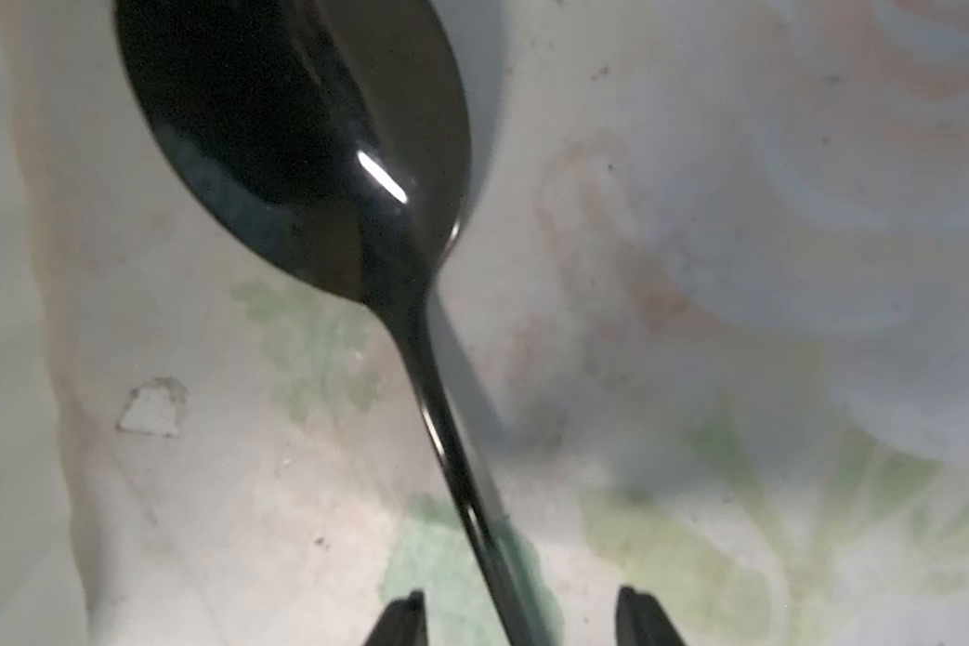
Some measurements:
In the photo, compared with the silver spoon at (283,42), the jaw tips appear lower.
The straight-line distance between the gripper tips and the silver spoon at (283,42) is 8 centimetres.
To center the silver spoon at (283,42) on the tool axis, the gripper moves 3 centimetres left and 8 centimetres up.
